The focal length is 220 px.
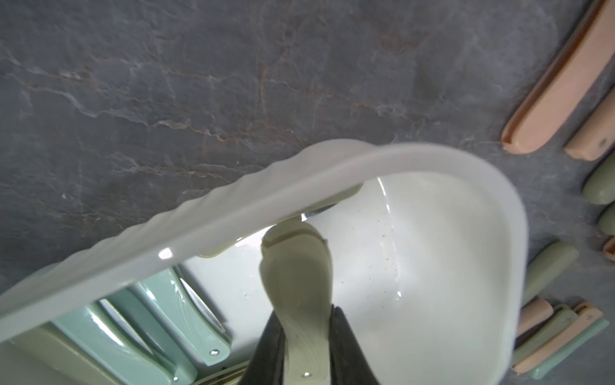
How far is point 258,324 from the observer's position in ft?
0.515

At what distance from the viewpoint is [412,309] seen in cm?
15.1

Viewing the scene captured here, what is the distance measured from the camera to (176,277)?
0.121m

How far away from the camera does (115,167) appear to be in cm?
10.2

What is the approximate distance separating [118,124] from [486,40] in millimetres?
175

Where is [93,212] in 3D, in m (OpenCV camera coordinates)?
(-0.108, 0.009, 0.110)

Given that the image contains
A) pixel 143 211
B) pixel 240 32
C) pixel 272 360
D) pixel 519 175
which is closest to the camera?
pixel 272 360

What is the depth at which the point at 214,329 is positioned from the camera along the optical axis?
0.143 metres

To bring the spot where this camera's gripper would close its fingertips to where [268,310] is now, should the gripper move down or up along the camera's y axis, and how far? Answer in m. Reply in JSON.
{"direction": "down", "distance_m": 0.026}

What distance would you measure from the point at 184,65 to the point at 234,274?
10.8 cm

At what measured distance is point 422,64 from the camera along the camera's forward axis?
103mm

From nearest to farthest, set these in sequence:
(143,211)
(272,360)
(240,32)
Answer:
(272,360), (240,32), (143,211)

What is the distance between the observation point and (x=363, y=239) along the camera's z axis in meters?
0.139

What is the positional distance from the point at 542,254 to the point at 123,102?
291 mm

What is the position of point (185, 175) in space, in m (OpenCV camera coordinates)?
(-0.060, -0.009, 0.108)

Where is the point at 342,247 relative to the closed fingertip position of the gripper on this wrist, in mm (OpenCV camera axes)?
(24, -19, 44)

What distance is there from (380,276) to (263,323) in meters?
0.091

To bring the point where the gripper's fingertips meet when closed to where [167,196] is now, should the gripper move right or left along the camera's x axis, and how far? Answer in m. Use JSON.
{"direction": "left", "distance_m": 0.071}

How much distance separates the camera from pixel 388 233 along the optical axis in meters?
0.140

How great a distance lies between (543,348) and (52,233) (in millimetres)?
415

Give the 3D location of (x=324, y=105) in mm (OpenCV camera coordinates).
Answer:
(10, -40, 105)

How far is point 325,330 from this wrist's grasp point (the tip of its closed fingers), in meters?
0.025

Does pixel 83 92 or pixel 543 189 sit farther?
pixel 543 189

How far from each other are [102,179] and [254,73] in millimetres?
88

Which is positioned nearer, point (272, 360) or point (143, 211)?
point (272, 360)

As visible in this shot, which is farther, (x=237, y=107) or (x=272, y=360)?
(x=237, y=107)

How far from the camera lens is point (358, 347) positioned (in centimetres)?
6.9
